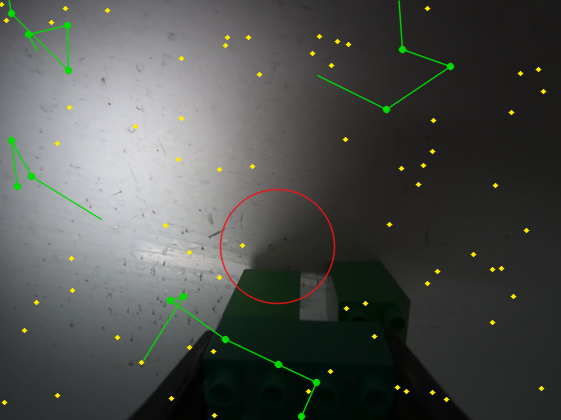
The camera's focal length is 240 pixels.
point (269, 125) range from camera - 0.123 m
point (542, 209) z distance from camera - 0.123 m
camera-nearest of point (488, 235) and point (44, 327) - point (488, 235)
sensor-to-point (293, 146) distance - 0.124 m
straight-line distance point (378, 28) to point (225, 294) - 0.157 m
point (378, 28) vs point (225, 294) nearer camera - point (378, 28)
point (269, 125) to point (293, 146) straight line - 0.016 m
